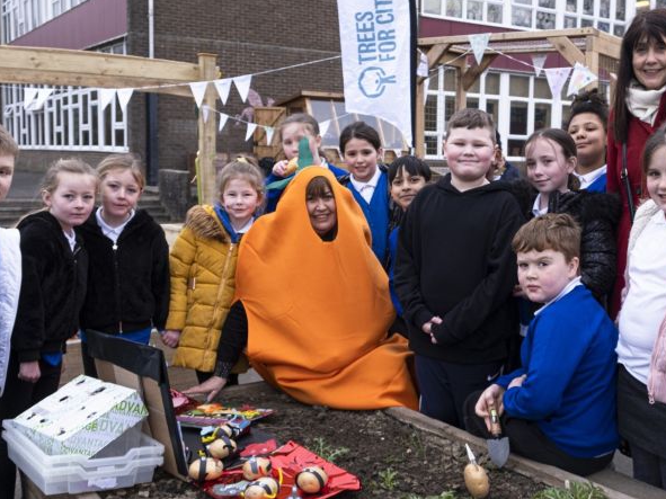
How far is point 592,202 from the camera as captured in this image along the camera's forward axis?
3207mm

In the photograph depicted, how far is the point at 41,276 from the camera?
3463 mm

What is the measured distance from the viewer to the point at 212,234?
422 cm

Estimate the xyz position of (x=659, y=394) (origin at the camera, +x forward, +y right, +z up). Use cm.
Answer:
(261, 119, -53)

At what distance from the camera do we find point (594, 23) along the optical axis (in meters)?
23.1

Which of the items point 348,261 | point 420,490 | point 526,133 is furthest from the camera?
point 526,133

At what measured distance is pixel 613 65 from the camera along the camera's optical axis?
10702mm

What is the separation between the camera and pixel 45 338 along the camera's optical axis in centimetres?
347

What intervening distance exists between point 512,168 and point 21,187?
18.0m

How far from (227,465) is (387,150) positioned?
6.69m

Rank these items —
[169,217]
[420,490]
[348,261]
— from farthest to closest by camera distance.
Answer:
[169,217]
[348,261]
[420,490]

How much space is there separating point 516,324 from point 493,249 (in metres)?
0.44

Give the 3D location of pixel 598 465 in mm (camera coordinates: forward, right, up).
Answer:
(2995, 1098, -896)

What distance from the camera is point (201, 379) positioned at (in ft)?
15.0

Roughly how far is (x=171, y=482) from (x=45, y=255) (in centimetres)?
117

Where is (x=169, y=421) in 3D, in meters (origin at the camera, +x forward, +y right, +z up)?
(3.03, -0.64, -0.68)

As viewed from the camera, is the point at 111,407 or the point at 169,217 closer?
the point at 111,407

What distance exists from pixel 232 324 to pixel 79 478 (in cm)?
155

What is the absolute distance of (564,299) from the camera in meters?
2.92

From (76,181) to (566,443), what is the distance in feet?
7.98

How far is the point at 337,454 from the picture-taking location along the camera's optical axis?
3313mm

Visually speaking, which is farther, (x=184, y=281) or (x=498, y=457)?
(x=184, y=281)

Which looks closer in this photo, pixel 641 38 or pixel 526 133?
pixel 641 38
